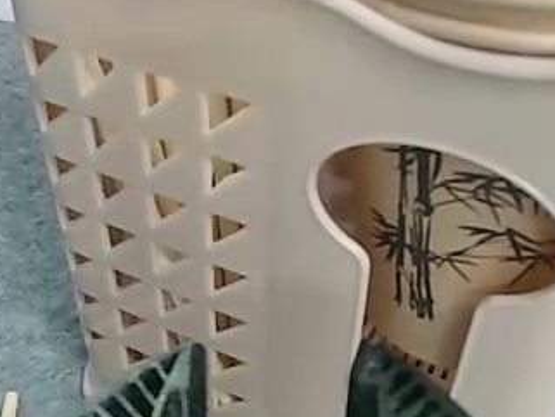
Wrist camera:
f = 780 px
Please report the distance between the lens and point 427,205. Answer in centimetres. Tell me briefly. About 15.1 cm.
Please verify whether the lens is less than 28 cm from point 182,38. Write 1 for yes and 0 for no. 1
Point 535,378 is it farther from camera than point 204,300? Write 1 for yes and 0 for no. 0
